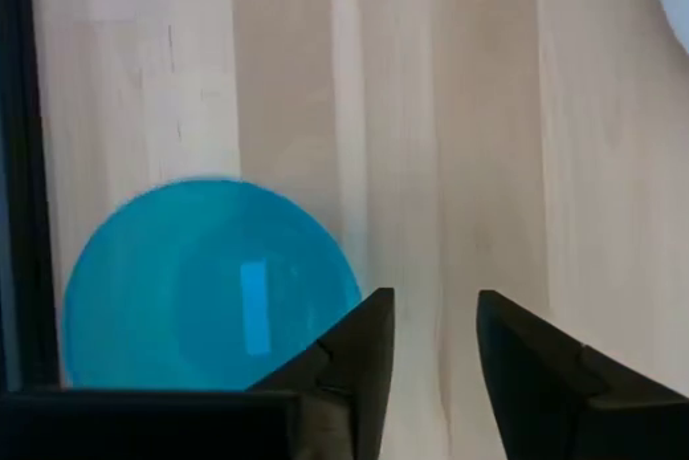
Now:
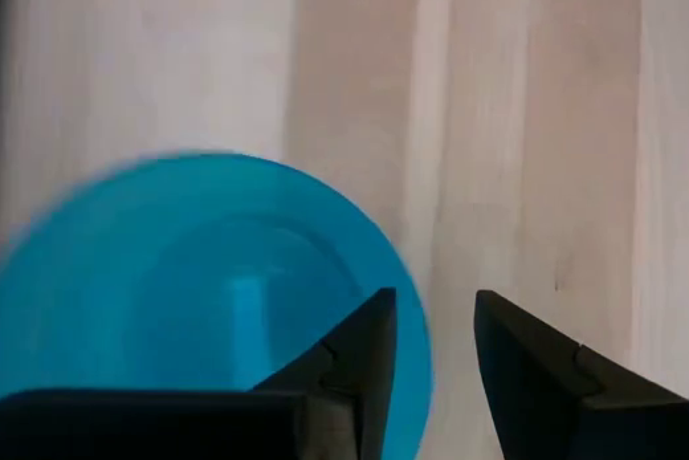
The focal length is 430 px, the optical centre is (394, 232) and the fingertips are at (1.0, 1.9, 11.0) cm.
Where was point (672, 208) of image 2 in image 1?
[580, 173]
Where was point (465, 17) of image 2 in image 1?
[374, 30]
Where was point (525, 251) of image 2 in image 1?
[448, 225]
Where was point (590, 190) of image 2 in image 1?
[502, 167]
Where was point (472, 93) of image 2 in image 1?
[387, 96]
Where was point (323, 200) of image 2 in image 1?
[277, 207]
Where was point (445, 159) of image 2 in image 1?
[371, 157]
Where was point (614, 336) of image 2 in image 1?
[535, 291]
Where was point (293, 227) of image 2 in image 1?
[265, 226]
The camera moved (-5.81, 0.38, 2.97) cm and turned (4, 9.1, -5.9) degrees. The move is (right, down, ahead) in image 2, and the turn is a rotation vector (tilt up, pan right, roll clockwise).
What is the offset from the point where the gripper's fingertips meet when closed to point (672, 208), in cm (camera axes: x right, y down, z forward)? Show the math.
Same point in image 1: (580, 173)
Lens distortion: small
With the camera's turn undone = (580, 173) rotated by (-4, -9.1, 5.9) degrees = (506, 221)
Shift in x = 506 − 672 = -166 px
Pixels from centre = 506 − 394 = 112 px
Depth = (focal length × move right − pixels from centre × move ahead) ÷ shift = (430 × (-5.81) − 112 × 2.97) ÷ (-166) = (-2498.3 − 332.64) ÷ (-166) = -2830.94 ÷ (-166) = 17.1 cm
Right of the camera = (x − centre x) × depth ÷ focal length = (672 − 394) × 17.1 ÷ 430 = 11.1 cm
Down from the camera = (y − centre y) × depth ÷ focal length = (208 − 232) × 17.1 ÷ 430 = -1.0 cm
From the fingertips = (right, down, depth) − fingertips = (11.1, -1.0, 17.1) − (1.0, 1.9, 11.0) = (10.1, -2.9, 6.1) cm
Between the fingers? no
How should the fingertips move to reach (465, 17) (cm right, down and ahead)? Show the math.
Same point in image 1: (374, 30)
Lens distortion: small
With the camera's turn undone = (374, 30) rotated by (-4, -9.1, 5.9) degrees = (326, 58)
Shift in x = 326 − 465 = -139 px
Pixels from centre = 326 − 394 = -68 px
Depth = (focal length × move right − pixels from centre × move ahead) ÷ shift = (430 × (-5.81) − (-68) × 2.97) ÷ (-139) = (-2498.3 − (-201.96)) ÷ (-139) = -2296.34 ÷ (-139) = 16.5 cm
Right of the camera = (x − centre x) × depth ÷ focal length = (465 − 394) × 16.5 ÷ 430 = 2.7 cm
Down from the camera = (y − centre y) × depth ÷ focal length = (17 − 232) × 16.5 ÷ 430 = -8.2 cm
From the fingertips = (right, down, depth) − fingertips = (2.7, -8.2, 16.5) − (1.0, 1.9, 11.0) = (1.7, -10.1, 5.5) cm
Between the fingers? no
